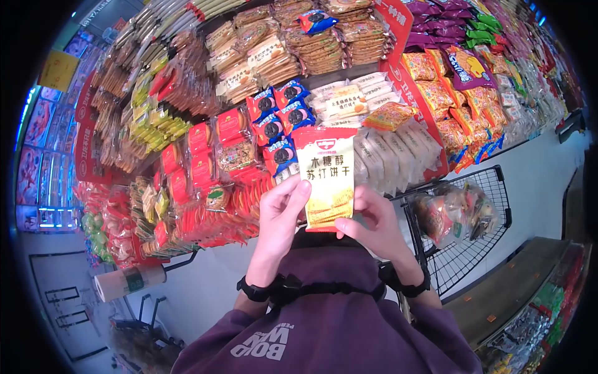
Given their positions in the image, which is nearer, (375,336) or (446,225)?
(375,336)

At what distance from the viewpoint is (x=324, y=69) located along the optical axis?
33.0cm

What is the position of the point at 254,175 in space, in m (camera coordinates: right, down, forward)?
(-0.110, -0.036, 0.392)

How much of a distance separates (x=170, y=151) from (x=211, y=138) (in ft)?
0.400

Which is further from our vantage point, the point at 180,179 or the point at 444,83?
the point at 180,179

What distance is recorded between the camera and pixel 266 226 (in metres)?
0.235

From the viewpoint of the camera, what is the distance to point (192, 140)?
0.374 meters

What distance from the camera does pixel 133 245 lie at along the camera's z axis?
0.399 m

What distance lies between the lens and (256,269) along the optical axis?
0.258m

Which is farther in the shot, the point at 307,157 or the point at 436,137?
the point at 436,137

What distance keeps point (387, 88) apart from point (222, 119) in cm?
36.2

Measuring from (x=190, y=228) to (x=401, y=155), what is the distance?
461 millimetres

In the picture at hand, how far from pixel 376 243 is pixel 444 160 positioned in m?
0.216

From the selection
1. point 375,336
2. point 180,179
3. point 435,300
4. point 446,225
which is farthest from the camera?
point 446,225

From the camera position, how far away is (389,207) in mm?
235

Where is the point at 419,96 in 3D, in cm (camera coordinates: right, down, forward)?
(21.4, -18.3, 28.5)

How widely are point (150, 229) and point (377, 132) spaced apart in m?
0.670

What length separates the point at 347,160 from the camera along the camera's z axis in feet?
0.652

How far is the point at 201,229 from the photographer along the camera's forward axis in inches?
14.69

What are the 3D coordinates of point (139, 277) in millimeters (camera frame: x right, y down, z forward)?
(-519, 264, 377)

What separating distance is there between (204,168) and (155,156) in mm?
204

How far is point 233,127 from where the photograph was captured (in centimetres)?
36.1

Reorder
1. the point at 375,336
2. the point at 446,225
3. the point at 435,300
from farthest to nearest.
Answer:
1. the point at 446,225
2. the point at 435,300
3. the point at 375,336
